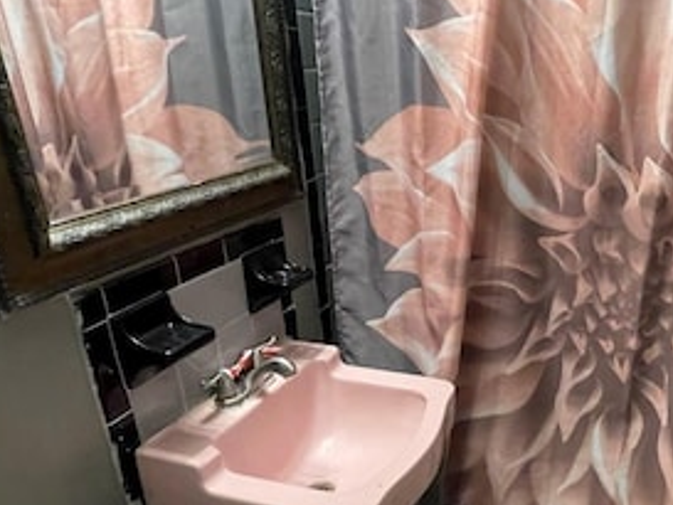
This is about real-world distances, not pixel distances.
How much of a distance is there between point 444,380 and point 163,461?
55cm

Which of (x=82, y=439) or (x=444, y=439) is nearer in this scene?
(x=82, y=439)

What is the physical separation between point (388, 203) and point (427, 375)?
1.23 ft

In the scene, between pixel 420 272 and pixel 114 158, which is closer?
pixel 114 158

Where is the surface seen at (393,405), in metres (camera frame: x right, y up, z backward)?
(0.12, -0.32, -1.26)

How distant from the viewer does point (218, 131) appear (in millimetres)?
1225

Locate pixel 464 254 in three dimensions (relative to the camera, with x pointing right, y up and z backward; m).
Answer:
(0.26, -0.01, -1.21)

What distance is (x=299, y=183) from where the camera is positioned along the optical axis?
136 centimetres

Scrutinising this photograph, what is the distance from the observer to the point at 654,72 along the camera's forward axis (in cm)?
105

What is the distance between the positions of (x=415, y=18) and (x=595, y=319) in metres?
0.65

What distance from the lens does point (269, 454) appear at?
1.20m

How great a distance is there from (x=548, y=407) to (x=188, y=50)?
96 cm

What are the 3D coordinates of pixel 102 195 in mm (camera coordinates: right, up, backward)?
(-320, 68, -1005)

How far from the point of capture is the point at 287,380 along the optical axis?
4.11 ft

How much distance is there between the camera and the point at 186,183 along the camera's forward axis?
1145 millimetres

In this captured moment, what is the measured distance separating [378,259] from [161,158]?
0.47 meters

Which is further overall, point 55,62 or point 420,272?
point 420,272

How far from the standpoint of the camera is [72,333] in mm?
942

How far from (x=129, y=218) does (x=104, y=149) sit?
0.11m

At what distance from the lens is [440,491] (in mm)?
1380

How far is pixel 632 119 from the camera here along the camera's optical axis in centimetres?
107
